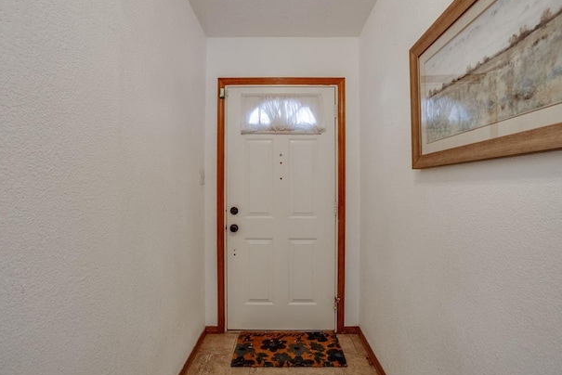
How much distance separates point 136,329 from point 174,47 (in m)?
1.49

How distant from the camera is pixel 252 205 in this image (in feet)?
7.18

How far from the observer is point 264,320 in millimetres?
2185

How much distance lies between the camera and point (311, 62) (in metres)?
2.19

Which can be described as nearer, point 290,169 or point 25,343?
point 25,343

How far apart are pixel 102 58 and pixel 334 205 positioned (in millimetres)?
1773

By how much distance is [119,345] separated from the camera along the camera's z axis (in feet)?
3.32

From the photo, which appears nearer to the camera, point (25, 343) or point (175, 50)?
point (25, 343)

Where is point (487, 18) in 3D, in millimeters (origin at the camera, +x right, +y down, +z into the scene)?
(621, -511, 786)

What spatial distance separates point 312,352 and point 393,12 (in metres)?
2.29

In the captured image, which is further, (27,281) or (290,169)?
(290,169)

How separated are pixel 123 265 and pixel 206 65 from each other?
1.76 meters

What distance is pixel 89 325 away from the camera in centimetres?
85

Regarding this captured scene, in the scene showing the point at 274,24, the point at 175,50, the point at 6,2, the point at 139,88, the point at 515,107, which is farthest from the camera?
the point at 274,24

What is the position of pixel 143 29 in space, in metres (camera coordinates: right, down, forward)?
(-0.62, -0.72, 1.17)

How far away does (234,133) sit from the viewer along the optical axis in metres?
2.17

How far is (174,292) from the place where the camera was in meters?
1.54

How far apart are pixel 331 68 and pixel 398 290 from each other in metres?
1.76

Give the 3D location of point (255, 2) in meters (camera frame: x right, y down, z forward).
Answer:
(-0.17, -1.26, 1.76)

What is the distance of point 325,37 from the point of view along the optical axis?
7.17ft

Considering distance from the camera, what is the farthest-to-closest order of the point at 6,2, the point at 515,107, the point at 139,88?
the point at 139,88
the point at 515,107
the point at 6,2

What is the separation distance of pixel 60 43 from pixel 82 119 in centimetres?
21

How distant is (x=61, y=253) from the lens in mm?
745
